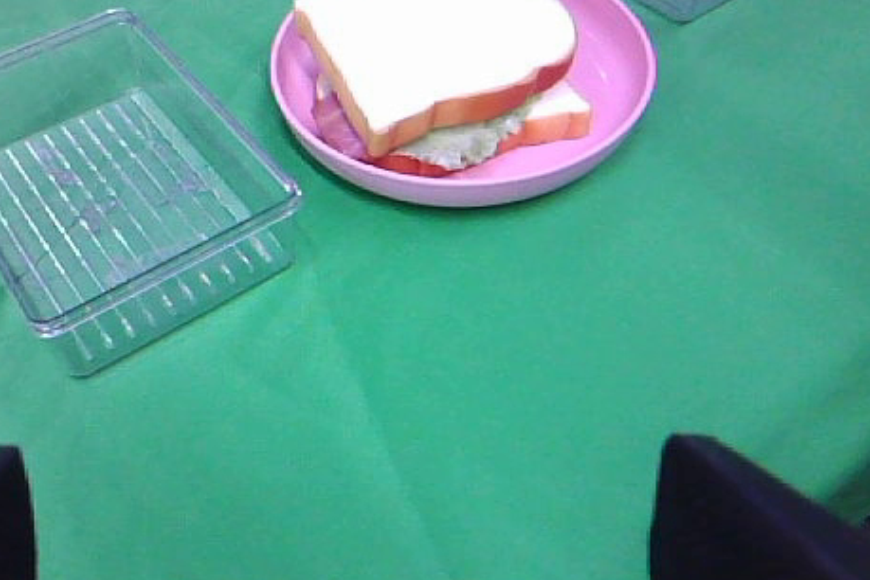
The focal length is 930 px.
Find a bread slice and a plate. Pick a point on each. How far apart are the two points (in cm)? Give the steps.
Bread slice: at (442, 46), depth ≈ 48.8 cm
Plate: at (615, 59), depth ≈ 53.4 cm
Gap across the image ≈ 10.3 cm
Depth gap = 53.4 - 48.8 = 4.6 cm
Distance = √(gap across the image² + depth gap²) = √(10.3² + 4.6²) = 11.3 cm
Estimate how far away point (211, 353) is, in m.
0.43
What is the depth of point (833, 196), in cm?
48.1
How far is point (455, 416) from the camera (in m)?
0.41
